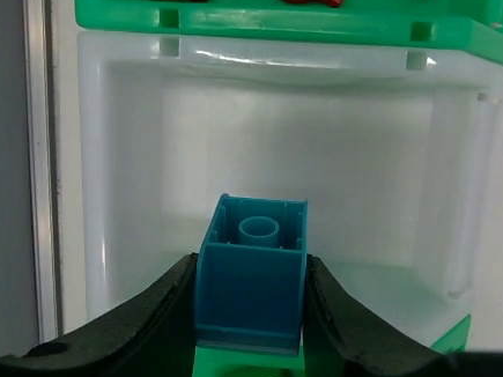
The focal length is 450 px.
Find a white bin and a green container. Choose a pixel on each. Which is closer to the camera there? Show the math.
White bin: pixel (377, 134), depth ≈ 24.2 cm
Green container: pixel (457, 21), depth ≈ 15.7 cm
Compare the depths: 15.7 < 24.2
Closer to the camera: green container
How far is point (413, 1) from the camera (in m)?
0.223
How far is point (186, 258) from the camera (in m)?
0.139
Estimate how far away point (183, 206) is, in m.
0.255
